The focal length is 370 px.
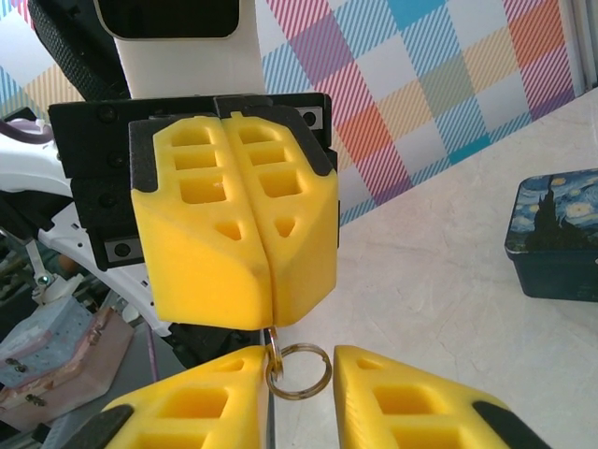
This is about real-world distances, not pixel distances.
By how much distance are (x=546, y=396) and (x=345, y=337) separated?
0.785 feet

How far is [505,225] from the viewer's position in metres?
0.508

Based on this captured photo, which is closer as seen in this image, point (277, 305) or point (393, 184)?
point (277, 305)

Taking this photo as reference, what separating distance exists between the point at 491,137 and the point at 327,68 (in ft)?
1.213

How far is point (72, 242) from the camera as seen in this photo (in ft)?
1.380

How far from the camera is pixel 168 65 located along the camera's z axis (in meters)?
0.135

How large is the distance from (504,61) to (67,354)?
3.252 feet

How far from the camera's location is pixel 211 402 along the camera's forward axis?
7.2 cm

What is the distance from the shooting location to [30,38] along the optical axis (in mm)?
602

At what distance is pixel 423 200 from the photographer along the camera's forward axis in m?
0.655

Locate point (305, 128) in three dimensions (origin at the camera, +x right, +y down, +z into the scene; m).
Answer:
(0.003, -0.030, 0.113)

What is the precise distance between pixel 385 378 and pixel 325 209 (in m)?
0.039

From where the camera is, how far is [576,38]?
66.0 cm

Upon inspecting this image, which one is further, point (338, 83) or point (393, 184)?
point (393, 184)

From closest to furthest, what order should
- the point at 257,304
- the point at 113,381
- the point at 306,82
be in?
the point at 257,304
the point at 306,82
the point at 113,381

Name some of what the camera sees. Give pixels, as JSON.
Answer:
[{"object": "key", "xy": [274, 338]}, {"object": "round wire ring", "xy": [298, 371]}]

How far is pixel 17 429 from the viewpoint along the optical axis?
731 mm

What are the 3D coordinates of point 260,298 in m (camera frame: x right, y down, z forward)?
(-0.007, 0.014, 0.073)
